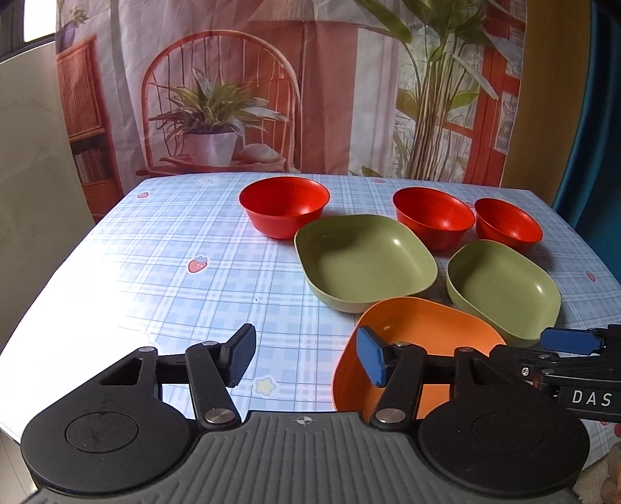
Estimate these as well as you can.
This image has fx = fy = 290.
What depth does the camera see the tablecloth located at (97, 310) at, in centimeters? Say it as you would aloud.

twenty-seven centimetres

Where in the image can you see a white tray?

not in view

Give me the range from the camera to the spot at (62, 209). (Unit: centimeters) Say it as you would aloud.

seventy-five centimetres

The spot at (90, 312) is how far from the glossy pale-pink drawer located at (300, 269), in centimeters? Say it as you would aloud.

not found

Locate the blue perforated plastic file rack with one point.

not in view

